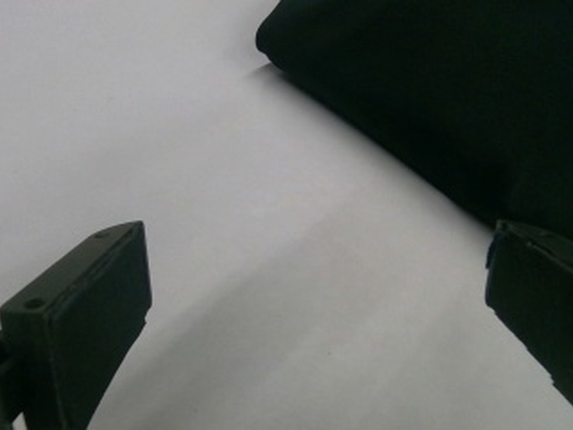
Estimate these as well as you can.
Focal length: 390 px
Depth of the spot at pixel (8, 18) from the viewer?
around 19.3cm
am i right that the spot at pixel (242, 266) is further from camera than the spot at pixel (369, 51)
nope
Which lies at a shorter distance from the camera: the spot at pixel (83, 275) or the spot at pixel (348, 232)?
the spot at pixel (83, 275)
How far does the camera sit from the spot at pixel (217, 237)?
around 15.0cm
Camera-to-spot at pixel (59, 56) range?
around 18.6cm
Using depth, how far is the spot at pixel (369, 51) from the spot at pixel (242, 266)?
around 11.6cm
